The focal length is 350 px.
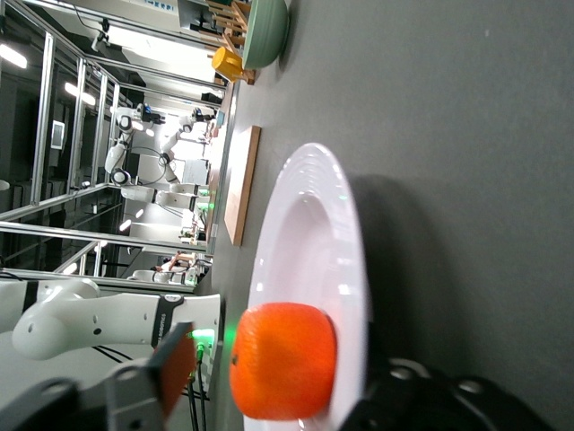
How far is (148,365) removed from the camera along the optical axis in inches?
4.77

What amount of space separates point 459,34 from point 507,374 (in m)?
0.133

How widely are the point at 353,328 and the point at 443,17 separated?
0.477 feet

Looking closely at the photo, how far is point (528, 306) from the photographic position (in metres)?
0.099

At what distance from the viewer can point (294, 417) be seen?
0.601ft

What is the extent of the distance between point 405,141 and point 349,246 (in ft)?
0.241

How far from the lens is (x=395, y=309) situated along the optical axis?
0.533ft

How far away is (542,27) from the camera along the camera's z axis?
0.358 ft

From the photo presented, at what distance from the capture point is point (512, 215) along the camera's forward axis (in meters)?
0.109

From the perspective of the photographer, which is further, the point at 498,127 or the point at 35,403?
the point at 498,127

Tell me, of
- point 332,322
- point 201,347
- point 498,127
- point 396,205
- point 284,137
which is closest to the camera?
point 498,127

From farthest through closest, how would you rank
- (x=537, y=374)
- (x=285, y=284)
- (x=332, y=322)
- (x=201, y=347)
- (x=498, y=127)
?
(x=201, y=347), (x=285, y=284), (x=332, y=322), (x=498, y=127), (x=537, y=374)

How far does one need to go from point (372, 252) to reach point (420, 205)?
0.046 meters

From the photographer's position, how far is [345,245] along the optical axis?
0.449ft

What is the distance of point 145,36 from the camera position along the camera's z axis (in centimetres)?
197.6

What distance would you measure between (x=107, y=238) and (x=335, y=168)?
2.144 meters

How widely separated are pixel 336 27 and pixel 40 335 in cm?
69.5

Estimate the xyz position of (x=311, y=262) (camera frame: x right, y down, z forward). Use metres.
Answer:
(0.016, 0.034, 0.254)

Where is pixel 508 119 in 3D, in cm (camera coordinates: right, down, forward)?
(7.4, -3.3, 11.6)

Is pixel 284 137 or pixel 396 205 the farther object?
pixel 284 137

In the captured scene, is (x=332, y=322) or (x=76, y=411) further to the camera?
(x=332, y=322)

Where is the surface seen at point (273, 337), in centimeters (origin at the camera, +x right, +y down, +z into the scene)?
(-0.9, 6.5, 18.7)

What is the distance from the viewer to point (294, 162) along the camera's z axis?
0.790 feet
